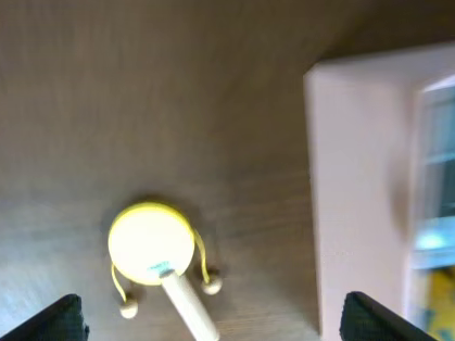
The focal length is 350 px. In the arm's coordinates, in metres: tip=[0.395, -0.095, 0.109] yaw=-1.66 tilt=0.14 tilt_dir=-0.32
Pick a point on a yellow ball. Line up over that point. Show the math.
Yellow ball: at (451, 316)
Where the gripper would land: (209, 183)
Offset right in the image ≈ 0.122 m
Offset up in the image ≈ -0.053 m
Image right, in the arm's axes = (cos(yaw), sin(yaw)) = (cos(-1.66), sin(-1.66)) = (-0.089, -0.996)
Image up, in the arm's axes = (-sin(yaw), cos(yaw)) = (0.996, -0.089)
Move = offset right × image right + offset up × image up = 0.122 × (-0.089, -0.996) + (-0.053) × (0.996, -0.089) = (-0.064, -0.117) m
New position = tip + move = (0.395, -0.095) + (-0.064, -0.117) = (0.331, -0.212) m
Length of the move = √((-0.064)² + (-0.117)²) = 0.133 m
Lined up already (within 0.02 m)? 0.133 ≥ 0.02, so no
